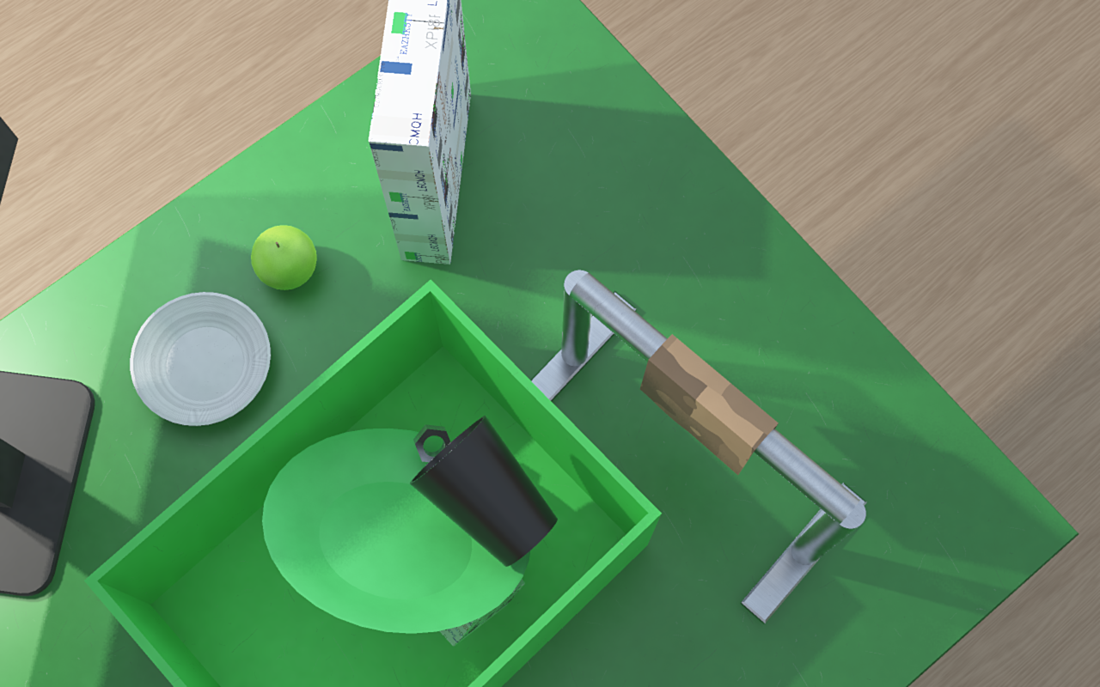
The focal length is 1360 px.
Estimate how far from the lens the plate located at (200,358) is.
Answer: 1.40 m
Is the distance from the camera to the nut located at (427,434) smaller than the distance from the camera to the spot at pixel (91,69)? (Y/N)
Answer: Y
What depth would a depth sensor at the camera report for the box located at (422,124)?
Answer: 1.18 m
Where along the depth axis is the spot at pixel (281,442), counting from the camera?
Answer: 1.26 m
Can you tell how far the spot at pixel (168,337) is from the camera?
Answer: 1.41 m
